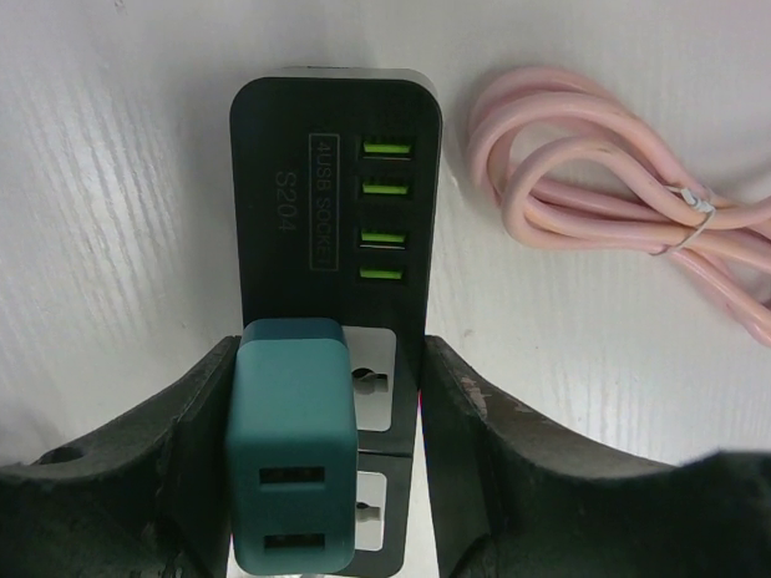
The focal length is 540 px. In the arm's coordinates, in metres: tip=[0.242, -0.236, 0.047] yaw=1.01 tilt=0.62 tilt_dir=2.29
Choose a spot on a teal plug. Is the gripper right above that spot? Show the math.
Teal plug: at (290, 429)
Spot straight below the gripper: (334, 348)
Error right in the image ≈ -0.018 m
Error up in the image ≈ 0.005 m, after correcting for the viewing angle (in raw pixels, the point is below the landing spot)
Image right, in the arm's axes = (cos(yaw), sin(yaw)) = (cos(1.01), sin(1.01)) = (0.532, 0.847)
Image up, in the arm's axes = (-sin(yaw), cos(yaw)) = (-0.847, 0.532)
Move = error right * image right + error up * image up = -0.018 * (0.532, 0.847) + 0.005 * (-0.847, 0.532) = (-0.014, -0.013) m
Target = tip + move = (0.242, -0.236) + (-0.014, -0.013) = (0.228, -0.249) m
Length of the move = sqrt((-0.014)^2 + (-0.013)^2) = 0.019 m
Lined up (within 0.02 m)? 0.019 < 0.02, so yes
